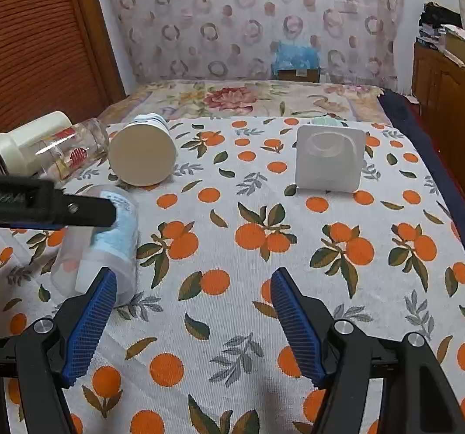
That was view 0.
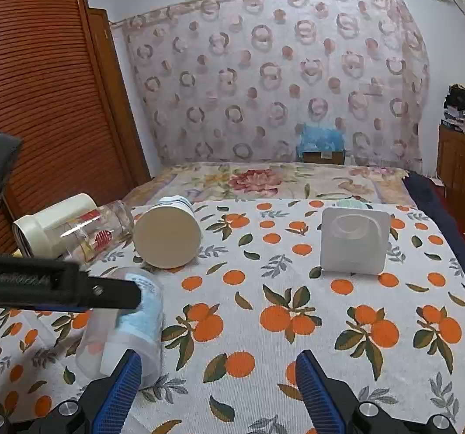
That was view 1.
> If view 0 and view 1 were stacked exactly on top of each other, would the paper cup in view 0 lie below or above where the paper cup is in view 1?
above
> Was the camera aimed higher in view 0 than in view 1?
no
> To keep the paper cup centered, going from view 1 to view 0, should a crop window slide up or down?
up
